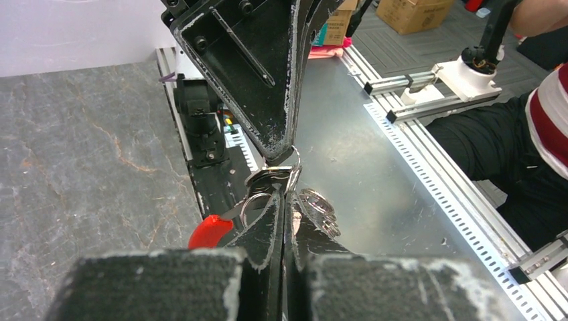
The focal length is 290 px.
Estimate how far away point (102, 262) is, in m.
0.033
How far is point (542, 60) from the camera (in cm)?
280.5
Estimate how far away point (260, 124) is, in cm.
13.8
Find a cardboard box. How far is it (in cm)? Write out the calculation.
Pixel: (412, 16)
Endpoints: (379, 17), (445, 17)
Size in the image = 445 - 379 = 66 px
Physical size ≈ 65.1 cm
Distance = focal length · physical size / size in the image = 290 · 65.1 / 66 = 286.0 cm
